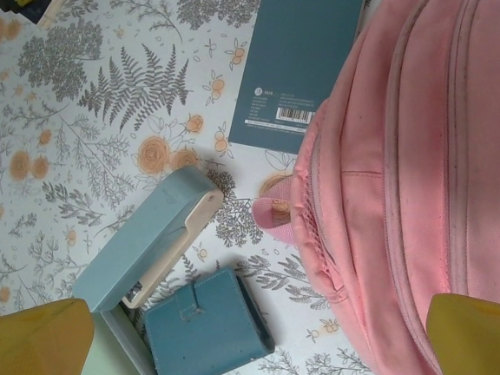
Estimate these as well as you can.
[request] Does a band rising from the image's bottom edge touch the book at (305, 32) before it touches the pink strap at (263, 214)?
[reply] no
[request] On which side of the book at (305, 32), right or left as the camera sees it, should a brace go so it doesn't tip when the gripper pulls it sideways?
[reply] left
